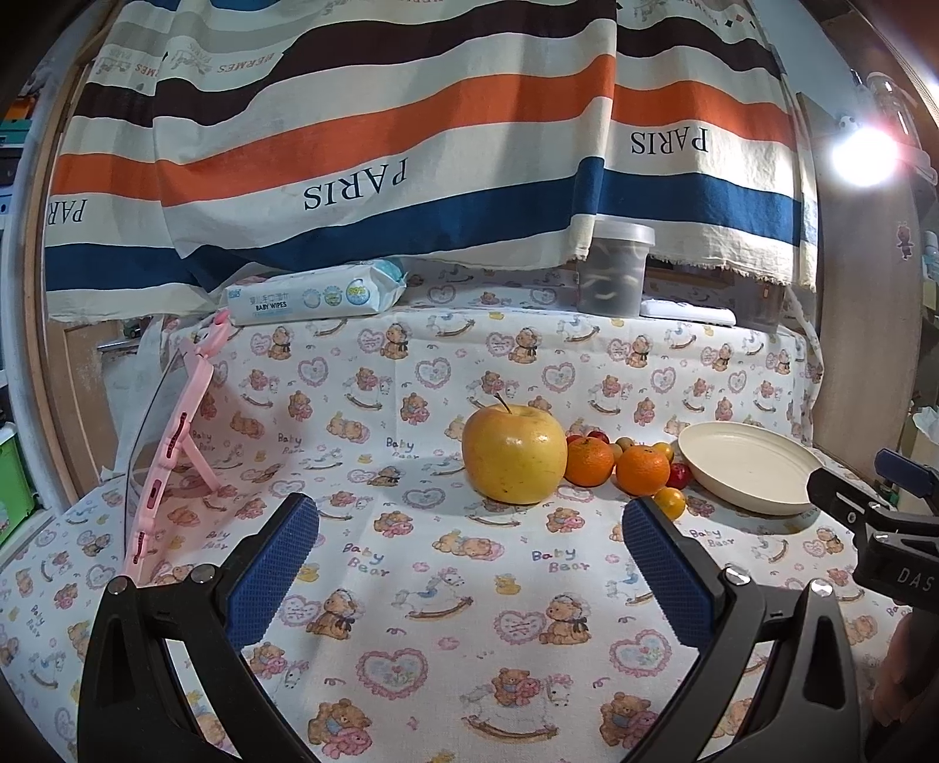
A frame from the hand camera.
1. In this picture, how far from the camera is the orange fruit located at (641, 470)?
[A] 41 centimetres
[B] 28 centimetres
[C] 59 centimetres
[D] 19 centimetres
B
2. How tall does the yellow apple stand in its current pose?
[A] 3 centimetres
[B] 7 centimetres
B
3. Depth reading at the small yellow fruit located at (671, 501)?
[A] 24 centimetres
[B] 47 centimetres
A
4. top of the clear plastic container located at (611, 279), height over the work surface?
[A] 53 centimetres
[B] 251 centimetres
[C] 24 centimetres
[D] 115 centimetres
C
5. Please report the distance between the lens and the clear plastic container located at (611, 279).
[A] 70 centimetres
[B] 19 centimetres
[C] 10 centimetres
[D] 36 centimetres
D
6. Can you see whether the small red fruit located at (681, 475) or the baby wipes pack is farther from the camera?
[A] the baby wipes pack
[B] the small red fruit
A
